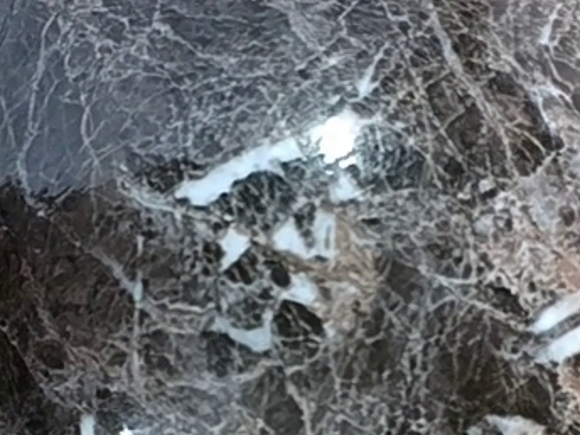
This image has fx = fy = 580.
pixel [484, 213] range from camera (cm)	9.8
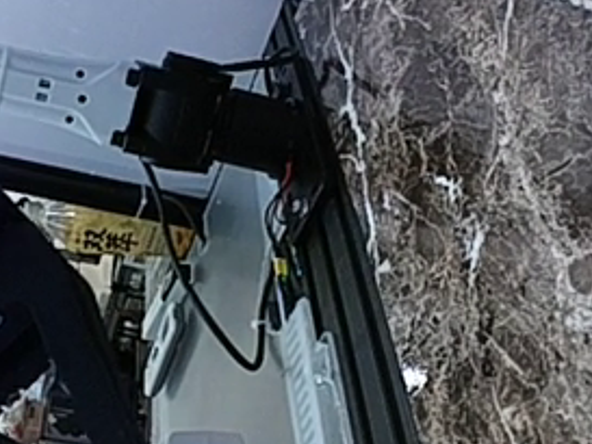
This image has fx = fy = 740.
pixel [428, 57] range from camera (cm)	42.9
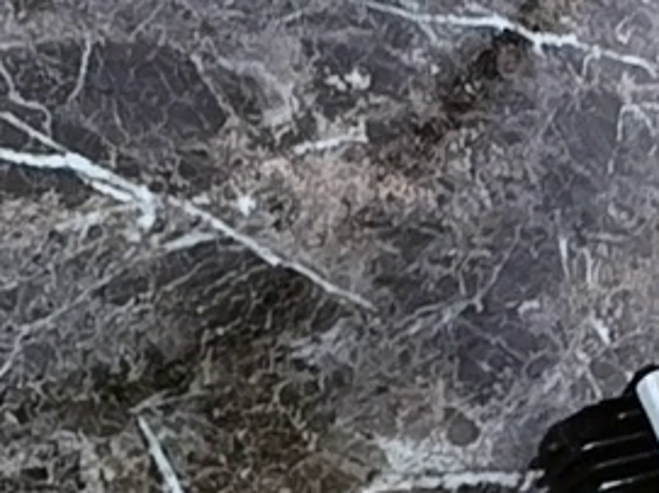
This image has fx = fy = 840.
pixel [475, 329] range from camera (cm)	34.1
